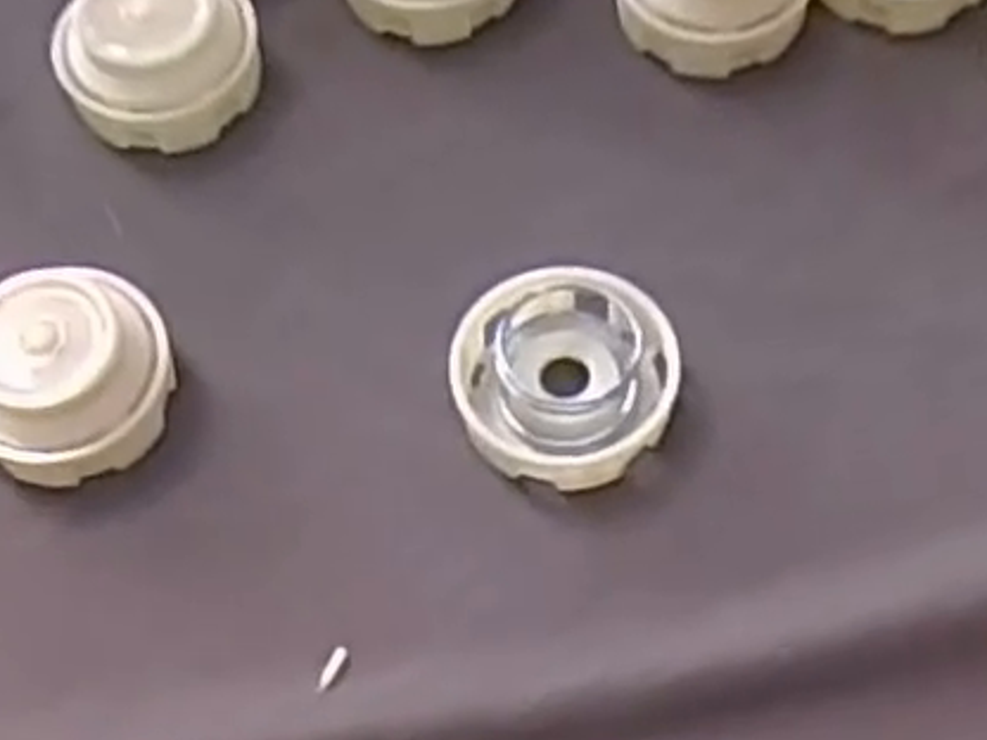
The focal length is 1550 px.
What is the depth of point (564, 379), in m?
0.427
